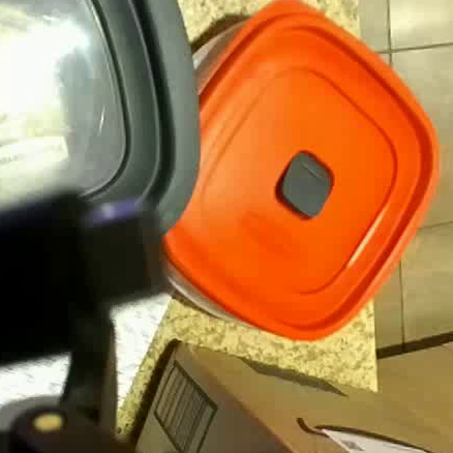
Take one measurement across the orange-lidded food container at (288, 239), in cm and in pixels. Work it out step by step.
Real size ≈ 16.7 cm
Opposite edges: (249, 323), (351, 35)
Apparent size = sqrt((351 - 249)^2 + (323 - 35)^2) = 306 px
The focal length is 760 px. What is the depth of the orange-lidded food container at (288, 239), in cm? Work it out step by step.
Depth = focal length * real size / apparent size = 760 * 16.7 / 306 = 41.5 cm
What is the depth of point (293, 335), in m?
0.440
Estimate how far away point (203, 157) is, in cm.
39.4
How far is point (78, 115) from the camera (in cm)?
36.0
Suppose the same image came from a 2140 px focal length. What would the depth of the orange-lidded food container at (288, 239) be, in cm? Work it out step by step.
Depth = focal length * real size / apparent size = 2140 * 16.7 / 306 = 116.8 cm
